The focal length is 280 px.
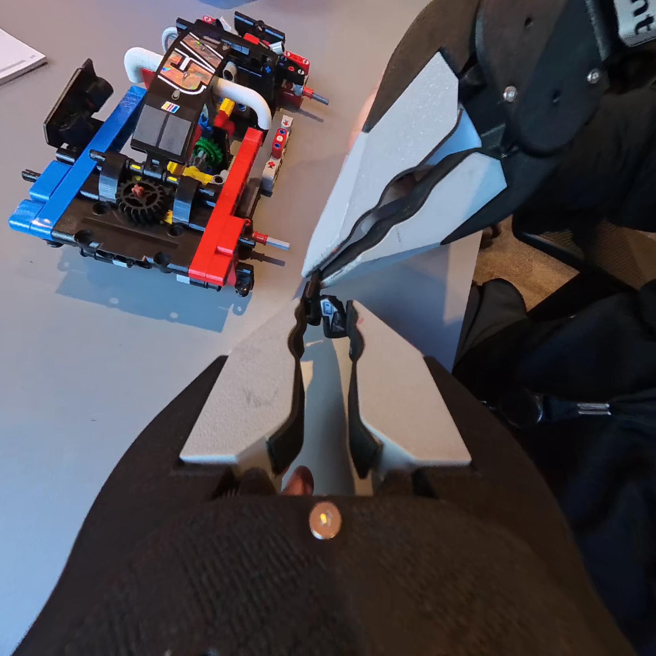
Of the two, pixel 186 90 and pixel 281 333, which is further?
pixel 186 90

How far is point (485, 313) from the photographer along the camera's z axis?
34.0 centimetres

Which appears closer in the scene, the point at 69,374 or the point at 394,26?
the point at 69,374

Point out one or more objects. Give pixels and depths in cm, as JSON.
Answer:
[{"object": "grey table", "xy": [106, 372], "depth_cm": 14.6}, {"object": "partly built car chassis", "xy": [160, 160], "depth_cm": 13.0}]

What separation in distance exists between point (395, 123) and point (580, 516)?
23.5 centimetres

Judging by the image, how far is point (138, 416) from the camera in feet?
0.470

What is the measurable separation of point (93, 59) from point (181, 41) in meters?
0.139

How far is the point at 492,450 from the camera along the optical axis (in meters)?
0.065

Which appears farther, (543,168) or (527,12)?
(543,168)

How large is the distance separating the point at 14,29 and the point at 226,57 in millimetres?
196

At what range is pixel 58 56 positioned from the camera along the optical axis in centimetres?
20.5

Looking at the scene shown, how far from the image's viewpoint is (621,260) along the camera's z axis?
0.320 metres

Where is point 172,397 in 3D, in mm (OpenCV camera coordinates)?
(-85, 38, 150)

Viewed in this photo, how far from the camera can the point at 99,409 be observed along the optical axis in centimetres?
14.0

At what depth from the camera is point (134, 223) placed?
128 mm

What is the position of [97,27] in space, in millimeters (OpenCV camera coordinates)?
(-187, -244, 224)

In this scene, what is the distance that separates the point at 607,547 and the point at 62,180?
0.336 metres

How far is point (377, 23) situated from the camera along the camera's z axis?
0.336m
